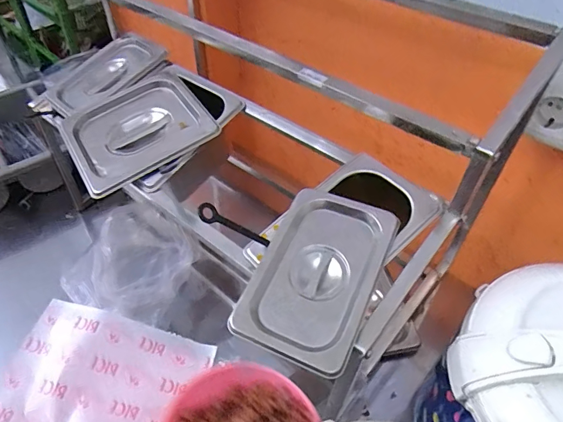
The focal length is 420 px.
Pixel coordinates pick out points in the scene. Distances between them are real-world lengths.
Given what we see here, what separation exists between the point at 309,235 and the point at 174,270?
283mm

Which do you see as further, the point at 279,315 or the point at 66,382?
the point at 66,382

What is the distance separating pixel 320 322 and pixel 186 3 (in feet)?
2.17

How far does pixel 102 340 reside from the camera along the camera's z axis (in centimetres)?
55.1

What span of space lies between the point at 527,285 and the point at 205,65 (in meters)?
0.64

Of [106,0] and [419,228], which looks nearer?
[419,228]

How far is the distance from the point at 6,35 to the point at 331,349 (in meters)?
1.40

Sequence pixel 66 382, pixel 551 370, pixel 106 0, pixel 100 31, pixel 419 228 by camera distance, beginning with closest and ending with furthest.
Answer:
pixel 551 370, pixel 419 228, pixel 66 382, pixel 106 0, pixel 100 31

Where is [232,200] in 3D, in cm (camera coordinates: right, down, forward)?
(-10.3, -2.2, 89.1)

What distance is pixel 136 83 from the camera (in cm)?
58.7

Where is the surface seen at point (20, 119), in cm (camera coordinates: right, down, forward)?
(-54.9, -19.2, 86.4)

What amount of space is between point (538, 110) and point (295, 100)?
1.446ft

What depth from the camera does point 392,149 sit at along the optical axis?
2.428 feet

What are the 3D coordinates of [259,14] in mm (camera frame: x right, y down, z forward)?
(-39, -348, 751)

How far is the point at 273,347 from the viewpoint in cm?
36.4

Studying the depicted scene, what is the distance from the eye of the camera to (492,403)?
1.151 ft

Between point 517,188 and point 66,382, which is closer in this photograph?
point 66,382

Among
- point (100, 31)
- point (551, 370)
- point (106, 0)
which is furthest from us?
point (100, 31)

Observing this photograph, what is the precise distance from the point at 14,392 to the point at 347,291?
1.410 feet

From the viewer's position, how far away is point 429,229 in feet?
1.39

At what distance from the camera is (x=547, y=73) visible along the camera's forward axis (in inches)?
16.06

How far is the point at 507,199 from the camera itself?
0.65 metres

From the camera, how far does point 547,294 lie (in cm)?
40.0
